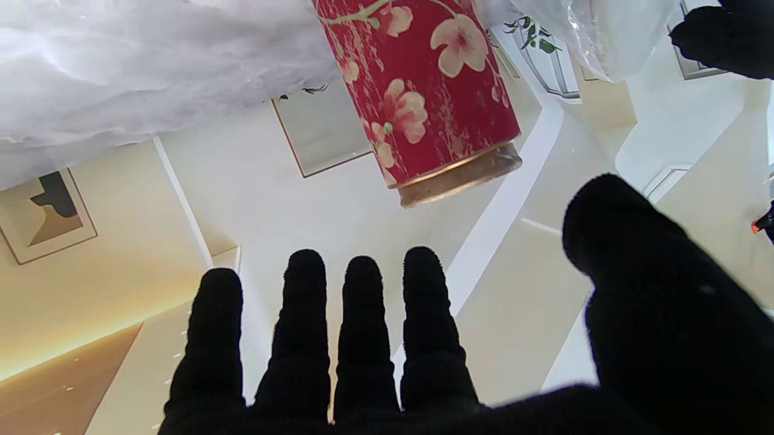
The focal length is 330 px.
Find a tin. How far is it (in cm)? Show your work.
Location: (423, 91)
Opposite edges: (354, 107), (494, 57)
Size in pixels = √((494 − 354)² + (107 − 57)²) = 149 px
Real size ≈ 9.6 cm
Depth = focal length × real size / size in pixels = 330 × 9.6 / 149 = 21.3 cm
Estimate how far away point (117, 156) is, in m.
0.44
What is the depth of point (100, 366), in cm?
43.0
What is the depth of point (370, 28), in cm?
20.1
